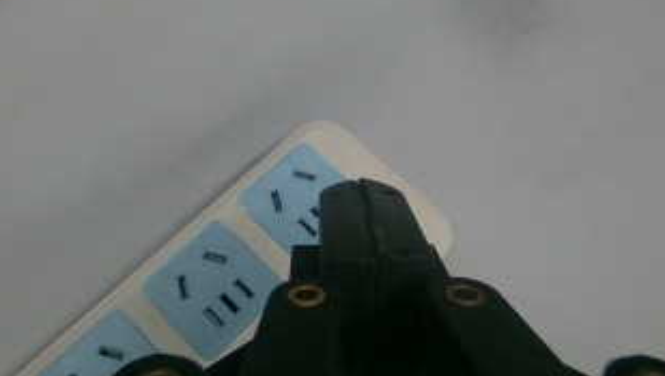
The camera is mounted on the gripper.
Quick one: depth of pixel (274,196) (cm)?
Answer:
Approx. 16.2 centimeters
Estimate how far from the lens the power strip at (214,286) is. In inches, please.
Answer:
Approx. 5.8 inches
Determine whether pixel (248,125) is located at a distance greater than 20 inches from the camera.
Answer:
Nope
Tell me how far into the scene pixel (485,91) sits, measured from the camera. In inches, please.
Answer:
Approx. 8.8 inches
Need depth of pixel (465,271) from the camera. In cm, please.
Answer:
Approx. 18.9 centimeters
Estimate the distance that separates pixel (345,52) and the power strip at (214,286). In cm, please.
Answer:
Approx. 13.2 centimeters
